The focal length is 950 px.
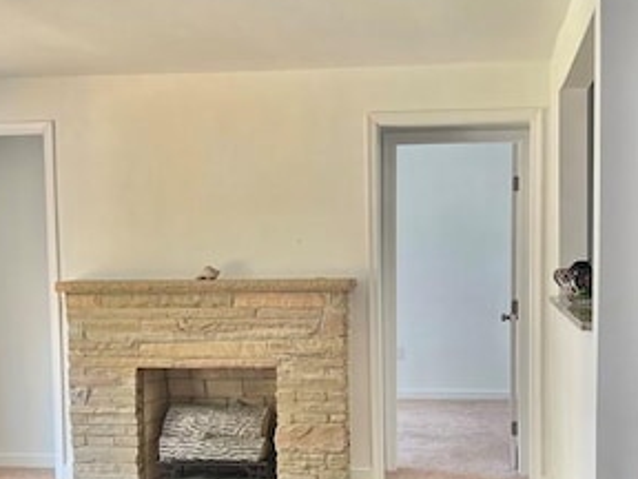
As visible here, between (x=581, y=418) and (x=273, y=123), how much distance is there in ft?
9.23

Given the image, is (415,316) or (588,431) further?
(415,316)

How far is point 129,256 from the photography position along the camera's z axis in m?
5.61

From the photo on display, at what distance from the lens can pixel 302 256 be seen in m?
5.46

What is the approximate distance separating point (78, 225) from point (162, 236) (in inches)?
20.4

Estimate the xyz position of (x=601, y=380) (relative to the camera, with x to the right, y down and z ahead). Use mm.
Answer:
(827, 413, 2756)

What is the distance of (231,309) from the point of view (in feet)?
17.6

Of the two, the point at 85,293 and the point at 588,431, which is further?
the point at 85,293

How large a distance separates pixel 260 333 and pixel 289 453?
2.31 feet

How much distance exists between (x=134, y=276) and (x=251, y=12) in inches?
81.4

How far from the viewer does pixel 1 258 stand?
6.05 meters

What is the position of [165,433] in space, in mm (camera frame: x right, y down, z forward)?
(-904, 1139, 5514)

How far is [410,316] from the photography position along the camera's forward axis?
847 centimetres

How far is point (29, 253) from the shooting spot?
19.8 ft

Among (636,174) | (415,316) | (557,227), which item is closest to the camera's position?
(636,174)

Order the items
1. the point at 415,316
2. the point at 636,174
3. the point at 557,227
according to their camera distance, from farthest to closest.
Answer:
the point at 415,316, the point at 557,227, the point at 636,174

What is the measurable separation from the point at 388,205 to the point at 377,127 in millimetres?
478

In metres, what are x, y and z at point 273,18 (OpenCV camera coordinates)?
(-0.20, -0.94, 4.21)

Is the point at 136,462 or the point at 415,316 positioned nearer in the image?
the point at 136,462

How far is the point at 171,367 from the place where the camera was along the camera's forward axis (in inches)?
214

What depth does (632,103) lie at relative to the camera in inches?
108

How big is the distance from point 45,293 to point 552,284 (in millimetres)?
3111

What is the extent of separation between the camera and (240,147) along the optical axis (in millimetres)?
5514
